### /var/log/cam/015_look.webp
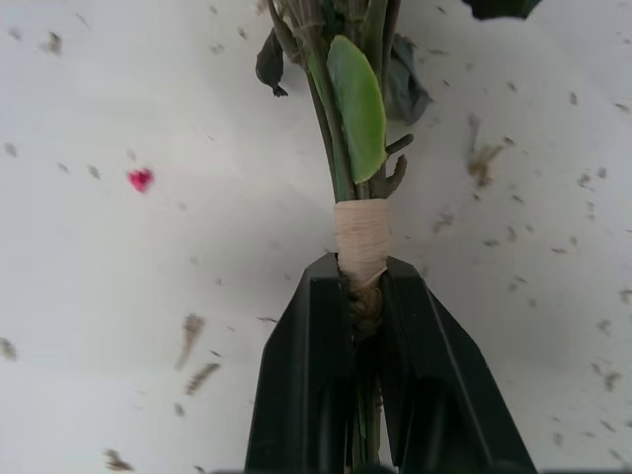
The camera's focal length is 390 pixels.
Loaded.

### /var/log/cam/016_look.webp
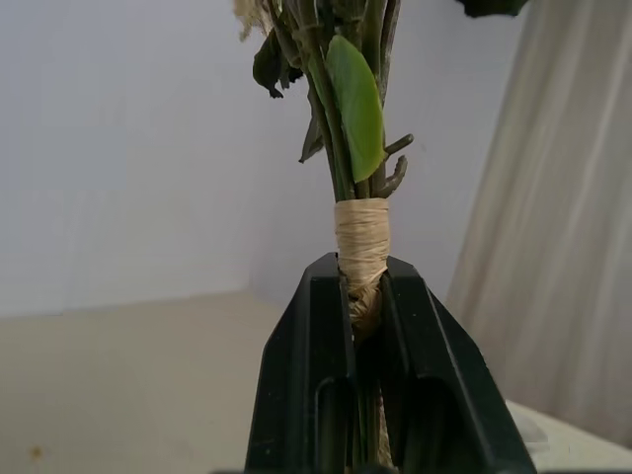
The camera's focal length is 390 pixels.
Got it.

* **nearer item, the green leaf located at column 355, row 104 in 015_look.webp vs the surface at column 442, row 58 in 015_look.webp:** The green leaf located at column 355, row 104 in 015_look.webp
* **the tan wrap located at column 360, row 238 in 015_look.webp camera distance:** 3.3 in
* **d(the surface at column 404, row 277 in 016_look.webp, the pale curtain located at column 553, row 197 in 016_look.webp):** 48.9 in
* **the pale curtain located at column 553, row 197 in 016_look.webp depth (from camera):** 43.9 in
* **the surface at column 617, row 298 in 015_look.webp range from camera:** 4.8 in
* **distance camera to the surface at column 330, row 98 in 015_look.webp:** 3.3 in
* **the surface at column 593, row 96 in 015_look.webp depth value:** 5.0 in
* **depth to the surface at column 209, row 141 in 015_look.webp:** 4.8 in
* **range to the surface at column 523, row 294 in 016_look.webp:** 44.8 in
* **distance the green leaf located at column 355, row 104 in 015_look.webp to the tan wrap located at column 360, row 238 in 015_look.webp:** 1.1 in
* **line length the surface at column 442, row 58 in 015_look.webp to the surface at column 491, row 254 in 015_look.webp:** 2.5 in
